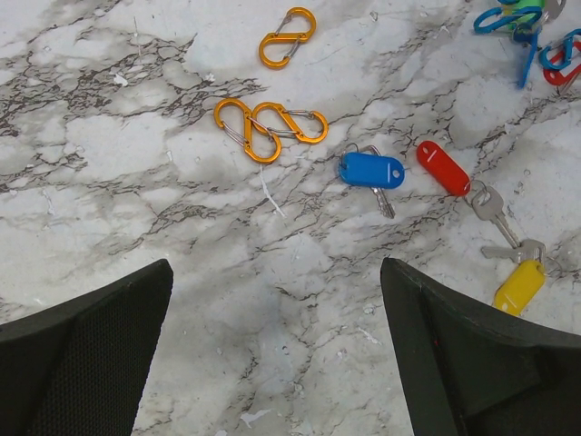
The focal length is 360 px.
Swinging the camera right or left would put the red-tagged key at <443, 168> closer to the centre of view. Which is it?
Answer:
right
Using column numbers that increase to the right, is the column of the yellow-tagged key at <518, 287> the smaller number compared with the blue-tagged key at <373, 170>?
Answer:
no
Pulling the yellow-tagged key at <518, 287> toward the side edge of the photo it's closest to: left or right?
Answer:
right
